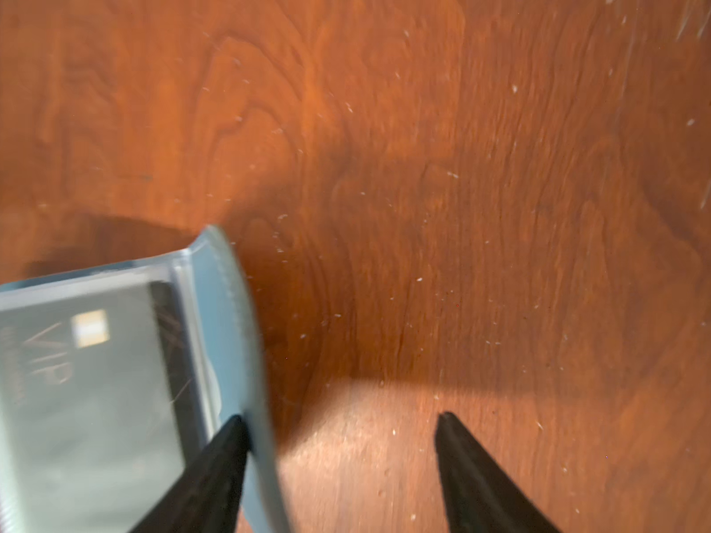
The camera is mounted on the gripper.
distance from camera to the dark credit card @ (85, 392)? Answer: 0.109m
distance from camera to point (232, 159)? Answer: 0.129m
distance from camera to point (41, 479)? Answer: 0.106m
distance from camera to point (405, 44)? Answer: 0.124m
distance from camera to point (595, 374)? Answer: 0.129m
